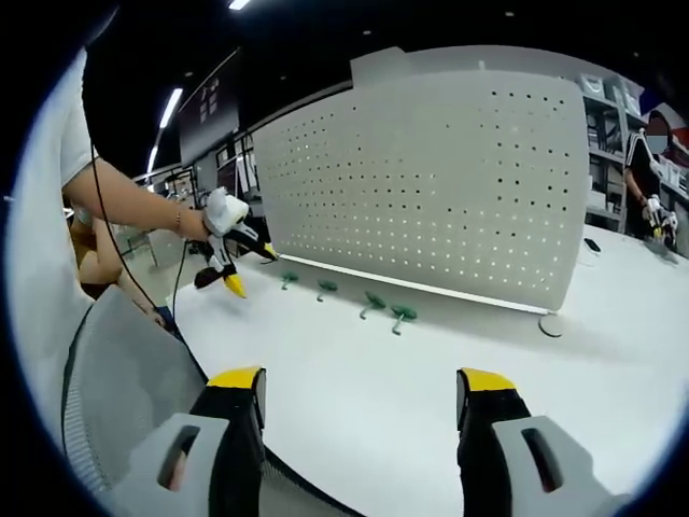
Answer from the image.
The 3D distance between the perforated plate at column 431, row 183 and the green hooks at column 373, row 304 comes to 22.2 centimetres.
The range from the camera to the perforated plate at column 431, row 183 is 32.2 centimetres.
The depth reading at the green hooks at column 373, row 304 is 38.9 centimetres.
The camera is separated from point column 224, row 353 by 29.8 centimetres.
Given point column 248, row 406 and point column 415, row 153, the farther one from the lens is point column 415, row 153.
